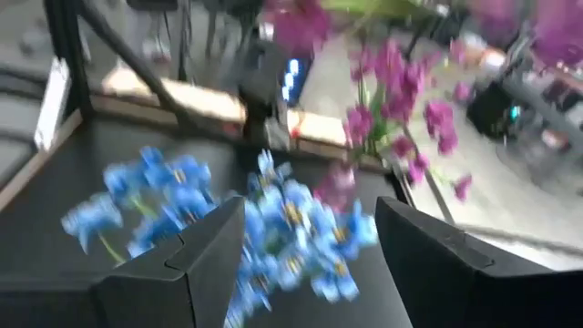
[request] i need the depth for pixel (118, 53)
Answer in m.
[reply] 0.53 metres
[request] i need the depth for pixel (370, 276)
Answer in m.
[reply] 0.51 metres
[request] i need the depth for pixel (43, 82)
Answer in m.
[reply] 0.61 metres
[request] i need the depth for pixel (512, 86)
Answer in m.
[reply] 3.02 metres
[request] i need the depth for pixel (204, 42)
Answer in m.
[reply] 2.73 metres
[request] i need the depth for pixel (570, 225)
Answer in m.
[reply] 2.34 metres
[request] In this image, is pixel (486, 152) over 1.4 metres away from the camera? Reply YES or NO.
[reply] YES
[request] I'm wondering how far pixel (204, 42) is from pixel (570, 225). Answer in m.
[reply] 3.46 metres
